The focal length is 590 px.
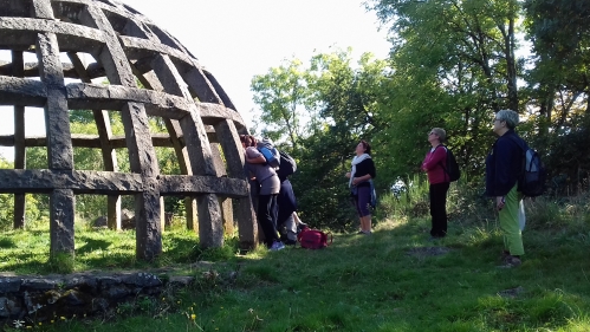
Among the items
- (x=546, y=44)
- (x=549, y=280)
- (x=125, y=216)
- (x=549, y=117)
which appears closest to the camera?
(x=549, y=280)

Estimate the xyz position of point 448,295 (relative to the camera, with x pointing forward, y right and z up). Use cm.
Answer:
(599, 156, -132)

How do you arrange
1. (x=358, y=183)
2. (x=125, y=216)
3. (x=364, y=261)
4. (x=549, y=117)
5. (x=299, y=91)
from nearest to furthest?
(x=364, y=261) < (x=358, y=183) < (x=125, y=216) < (x=549, y=117) < (x=299, y=91)

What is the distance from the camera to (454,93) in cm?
2009

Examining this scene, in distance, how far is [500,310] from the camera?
5300 millimetres

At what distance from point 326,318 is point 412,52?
15724mm

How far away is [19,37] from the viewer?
821cm

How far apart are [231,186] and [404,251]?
2794 millimetres

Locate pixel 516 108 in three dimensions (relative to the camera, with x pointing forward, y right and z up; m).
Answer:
(19.24, 7.10, 1.85)

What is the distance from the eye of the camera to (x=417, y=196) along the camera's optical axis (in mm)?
14003

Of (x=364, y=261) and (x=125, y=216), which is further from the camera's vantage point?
(x=125, y=216)

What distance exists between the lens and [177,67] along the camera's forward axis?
10873mm

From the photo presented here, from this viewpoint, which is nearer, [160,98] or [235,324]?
[235,324]

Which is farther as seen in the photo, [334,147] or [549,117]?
[334,147]

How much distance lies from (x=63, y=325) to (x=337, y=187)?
19.8m

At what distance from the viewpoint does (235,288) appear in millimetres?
6833

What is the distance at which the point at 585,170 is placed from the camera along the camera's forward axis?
480 inches

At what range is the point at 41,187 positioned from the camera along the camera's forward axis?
22.8ft

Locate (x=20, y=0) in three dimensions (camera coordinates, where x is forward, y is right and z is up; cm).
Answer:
(883, -418, 252)

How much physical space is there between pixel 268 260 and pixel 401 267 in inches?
73.2

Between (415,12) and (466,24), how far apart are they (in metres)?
2.15

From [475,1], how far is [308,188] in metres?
10.6

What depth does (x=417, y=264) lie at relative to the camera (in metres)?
7.78
